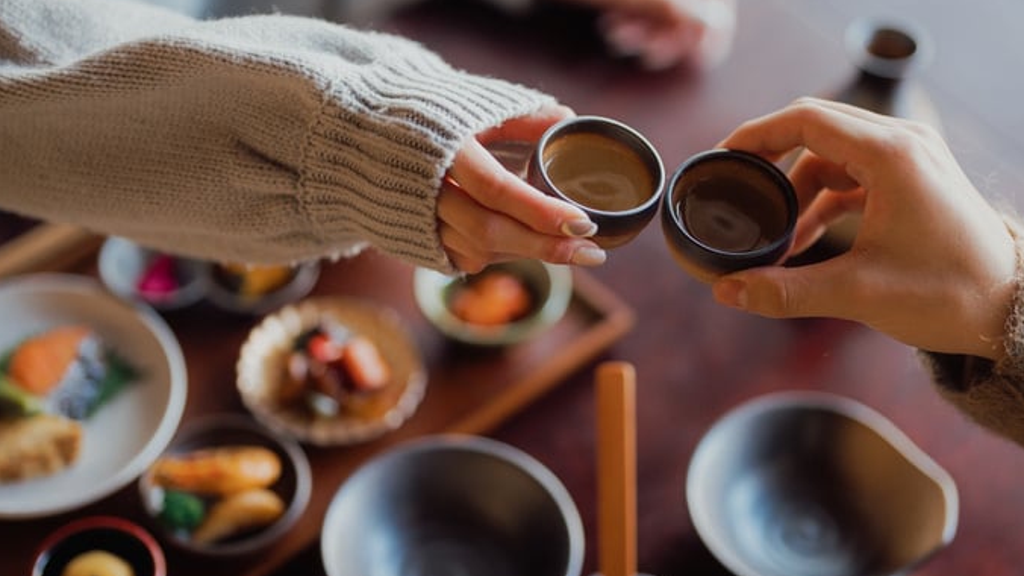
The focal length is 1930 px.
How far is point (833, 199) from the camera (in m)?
0.96
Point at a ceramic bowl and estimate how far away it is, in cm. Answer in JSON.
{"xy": [817, 499], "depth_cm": 107.2}
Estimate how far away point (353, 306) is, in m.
1.14
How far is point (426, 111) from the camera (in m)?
0.87
